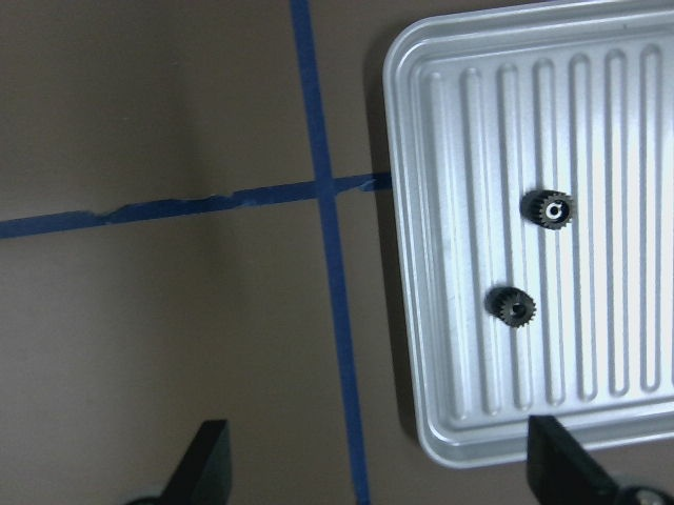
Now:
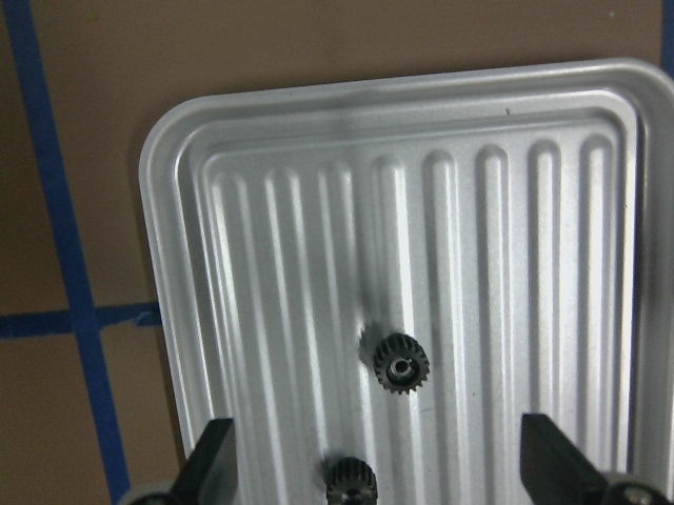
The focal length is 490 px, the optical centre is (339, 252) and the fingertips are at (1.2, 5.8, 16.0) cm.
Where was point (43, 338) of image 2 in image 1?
[295, 202]
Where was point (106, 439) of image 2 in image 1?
[334, 279]
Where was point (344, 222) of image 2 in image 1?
[514, 108]
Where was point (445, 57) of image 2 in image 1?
out of view
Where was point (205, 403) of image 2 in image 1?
[422, 242]
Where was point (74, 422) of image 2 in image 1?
[312, 266]
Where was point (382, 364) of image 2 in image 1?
[540, 210]
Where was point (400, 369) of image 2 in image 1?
[554, 212]
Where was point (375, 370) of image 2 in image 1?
[533, 217]
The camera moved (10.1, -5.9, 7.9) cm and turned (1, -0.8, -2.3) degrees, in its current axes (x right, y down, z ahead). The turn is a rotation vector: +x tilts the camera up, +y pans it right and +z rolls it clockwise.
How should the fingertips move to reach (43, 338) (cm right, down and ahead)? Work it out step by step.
In image 1: (295, 202)
Lens distortion: small
With the camera's turn undone = (295, 202) rotated by (-1, 0.8, 2.3) degrees = (304, 209)
Disparity in x = 304 - 43 = 261 px
Pixels from centre = 304 - 339 = -35 px
Depth = (focal length * move right - pixels from centre * move ahead) / disparity = (490 * 10.1 - (-35) * 7.9) / 261 = (4949 - (-276.5)) / 261 = 5225.5 / 261 = 20.0 cm
Right of the camera = (x - centre x) * depth / focal length = (43 - 339) * 20.0 / 490 = -12.1 cm
Down from the camera = (y - centre y) * depth / focal length = (338 - 252) * 20.0 / 490 = 3.5 cm
From the fingertips = (right, down, depth) - fingertips = (-12.1, 3.5, 20.0) - (1.2, 5.8, 16.0) = (-13.3, -2.3, 4.0) cm
Between the fingers? no
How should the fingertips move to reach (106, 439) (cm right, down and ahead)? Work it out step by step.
In image 1: (334, 279)
Lens distortion: small
With the camera's turn undone = (334, 279) rotated by (-1, 0.8, 2.3) degrees = (340, 287)
Disparity in x = 340 - 106 = 234 px
Pixels from centre = 340 - 339 = 1 px
Depth = (focal length * move right - pixels from centre * move ahead) / disparity = (490 * 10.1 - 1 * 7.9) / 234 = (4949 - 7.9) / 234 = 4941.1 / 234 = 21.1 cm
Right of the camera = (x - centre x) * depth / focal length = (106 - 339) * 21.1 / 490 = -10.0 cm
Down from the camera = (y - centre y) * depth / focal length = (439 - 252) * 21.1 / 490 = 8.1 cm
From the fingertips = (right, down, depth) - fingertips = (-10.0, 8.1, 21.1) - (1.2, 5.8, 16.0) = (-11.2, 2.3, 5.1) cm
Between the fingers? no
